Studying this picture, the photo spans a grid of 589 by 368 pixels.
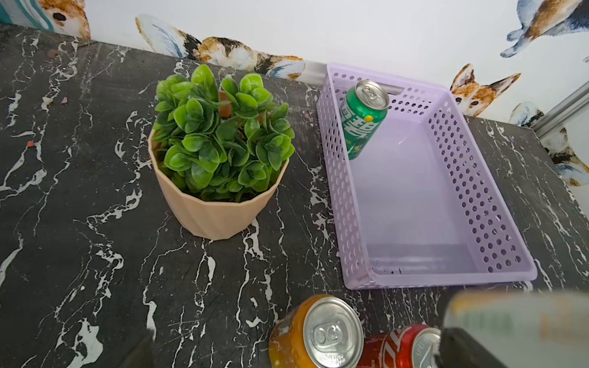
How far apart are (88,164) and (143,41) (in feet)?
0.80

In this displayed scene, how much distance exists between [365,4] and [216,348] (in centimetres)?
50.9

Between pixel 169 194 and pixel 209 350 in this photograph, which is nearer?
pixel 169 194

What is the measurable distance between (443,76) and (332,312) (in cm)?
54.6

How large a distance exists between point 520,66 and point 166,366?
775 millimetres

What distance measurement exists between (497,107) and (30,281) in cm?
87.6

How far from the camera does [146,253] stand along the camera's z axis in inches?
13.61

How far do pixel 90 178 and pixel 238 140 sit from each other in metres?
0.22

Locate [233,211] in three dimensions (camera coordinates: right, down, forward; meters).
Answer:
(-0.057, 0.024, 0.281)

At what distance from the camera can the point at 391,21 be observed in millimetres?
504

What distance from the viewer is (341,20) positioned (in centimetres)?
49.6

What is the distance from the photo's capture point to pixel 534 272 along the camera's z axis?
0.38m

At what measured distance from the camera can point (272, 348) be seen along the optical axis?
0.31 meters

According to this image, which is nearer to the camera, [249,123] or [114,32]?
[249,123]

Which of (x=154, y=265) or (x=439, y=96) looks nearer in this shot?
(x=154, y=265)

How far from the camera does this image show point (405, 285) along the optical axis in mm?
326

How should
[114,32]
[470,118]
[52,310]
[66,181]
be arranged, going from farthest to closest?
1. [470,118]
2. [114,32]
3. [66,181]
4. [52,310]

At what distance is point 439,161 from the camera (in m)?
0.56

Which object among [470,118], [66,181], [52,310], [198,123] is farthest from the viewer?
[470,118]

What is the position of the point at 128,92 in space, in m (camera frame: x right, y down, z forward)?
(-0.249, -0.130, 0.449)

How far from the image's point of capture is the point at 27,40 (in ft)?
1.46

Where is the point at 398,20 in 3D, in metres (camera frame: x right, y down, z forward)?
(0.182, -0.267, 0.500)

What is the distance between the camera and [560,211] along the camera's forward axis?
59.2 centimetres
